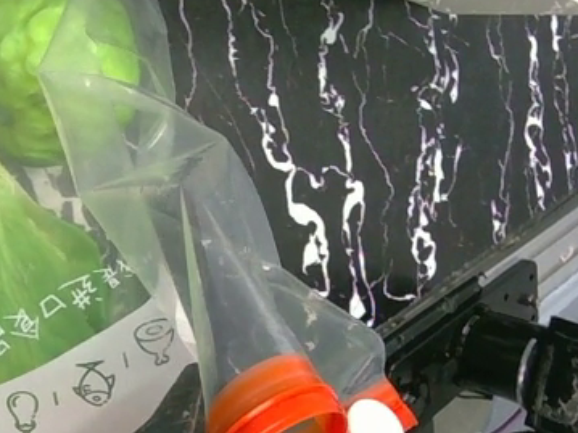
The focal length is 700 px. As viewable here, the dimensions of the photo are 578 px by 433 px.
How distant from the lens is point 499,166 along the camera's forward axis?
563 millimetres

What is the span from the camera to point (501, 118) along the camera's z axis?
554 millimetres

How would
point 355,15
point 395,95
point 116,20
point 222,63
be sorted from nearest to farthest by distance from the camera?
point 116,20, point 222,63, point 355,15, point 395,95

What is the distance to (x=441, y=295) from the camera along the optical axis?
53.0 centimetres

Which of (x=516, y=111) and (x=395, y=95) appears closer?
(x=395, y=95)

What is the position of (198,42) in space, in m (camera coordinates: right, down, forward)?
(-0.046, -0.086, 0.354)

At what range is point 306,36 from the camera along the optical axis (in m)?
0.403

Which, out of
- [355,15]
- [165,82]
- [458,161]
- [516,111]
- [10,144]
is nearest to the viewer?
[10,144]

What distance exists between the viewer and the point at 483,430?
59.4 cm

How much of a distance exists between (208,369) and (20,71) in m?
0.150

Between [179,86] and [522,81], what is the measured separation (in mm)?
320

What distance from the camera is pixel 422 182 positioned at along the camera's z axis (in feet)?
1.633

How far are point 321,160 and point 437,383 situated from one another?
0.213m

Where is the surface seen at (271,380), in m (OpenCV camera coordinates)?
(-0.003, 0.027, 0.112)

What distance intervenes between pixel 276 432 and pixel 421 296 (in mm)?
431

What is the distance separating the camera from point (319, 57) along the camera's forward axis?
0.413 metres

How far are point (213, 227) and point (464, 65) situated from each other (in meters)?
0.401

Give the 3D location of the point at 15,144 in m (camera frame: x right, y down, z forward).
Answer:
(-0.091, -0.024, 0.228)

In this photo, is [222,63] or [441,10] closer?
[222,63]

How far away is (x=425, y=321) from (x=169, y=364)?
40.0 centimetres

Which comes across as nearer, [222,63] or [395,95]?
[222,63]

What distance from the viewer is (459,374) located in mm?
540

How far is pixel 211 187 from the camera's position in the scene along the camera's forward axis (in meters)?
0.158
